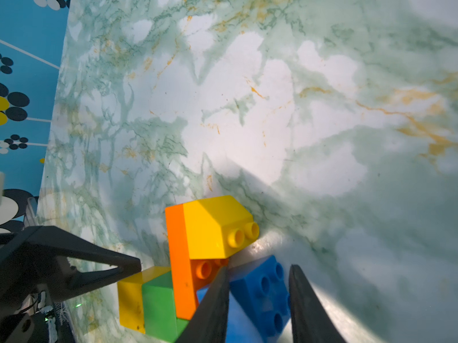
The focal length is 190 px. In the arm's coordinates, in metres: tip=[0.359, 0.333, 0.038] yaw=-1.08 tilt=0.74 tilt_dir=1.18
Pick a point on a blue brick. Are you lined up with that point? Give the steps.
Blue brick: at (262, 288)
Going straight down, the gripper lands at: (254, 277)
Offset right in the picture ≈ 0.003 m
Offset up in the picture ≈ -0.005 m
Picture right, in the arm's axes = (cos(yaw), sin(yaw)) = (cos(-1.08), sin(-1.08)) = (0.471, -0.882)
Picture up, in the arm's axes = (-sin(yaw), cos(yaw)) = (0.882, 0.471)
Move = offset right · picture right + offset up · picture up = 0.003 · (0.471, -0.882) + (-0.005) · (0.882, 0.471) = (-0.003, -0.005) m
Goal = tip + move = (0.359, 0.333) + (-0.003, -0.005) = (0.356, 0.328) m
Length of the move = √((-0.003)² + (-0.005)²) = 0.006 m
Lined up (within 0.02 m)? 0.006 < 0.02, so yes
